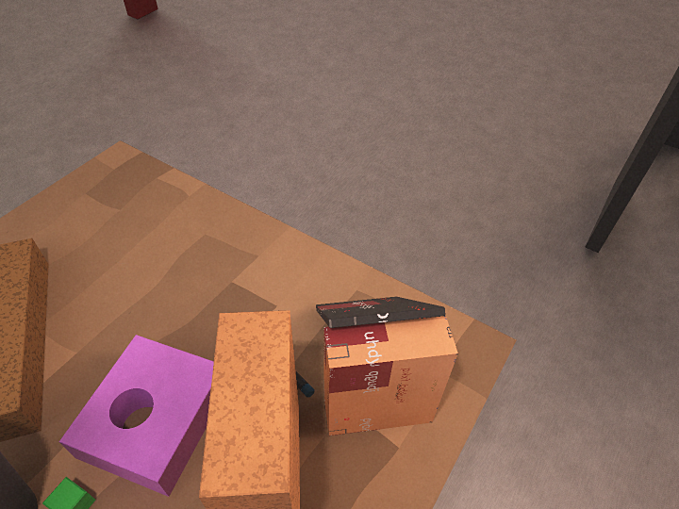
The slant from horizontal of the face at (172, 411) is 0°.
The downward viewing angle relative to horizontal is 49°.
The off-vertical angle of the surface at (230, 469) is 90°.
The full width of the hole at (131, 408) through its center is 0.034 metres.
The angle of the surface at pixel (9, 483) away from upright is 6°.
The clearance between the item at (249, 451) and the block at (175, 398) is 0.024 metres.
